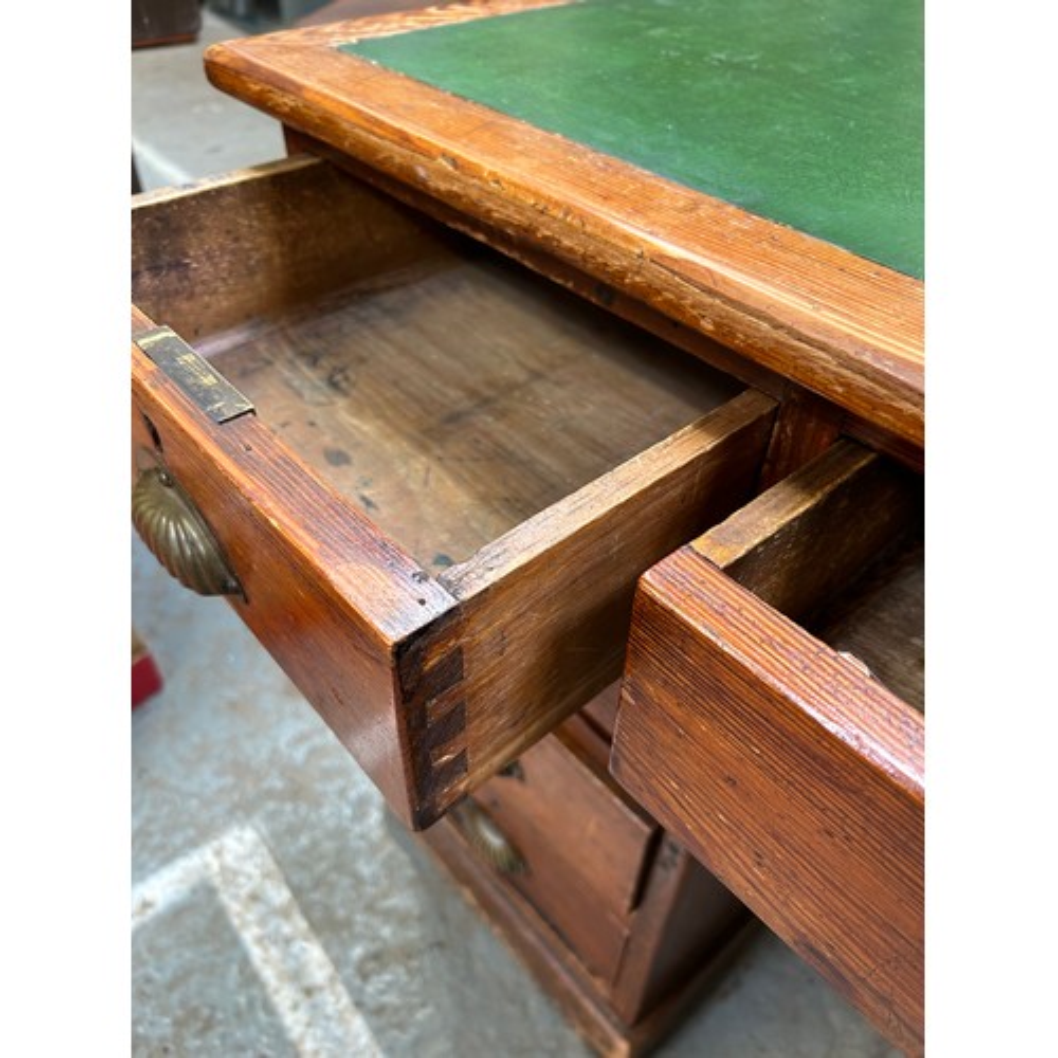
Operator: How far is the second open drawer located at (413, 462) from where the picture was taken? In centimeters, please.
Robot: roughly 81.8 cm
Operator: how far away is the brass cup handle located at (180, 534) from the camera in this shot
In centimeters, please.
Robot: roughly 70.7 cm
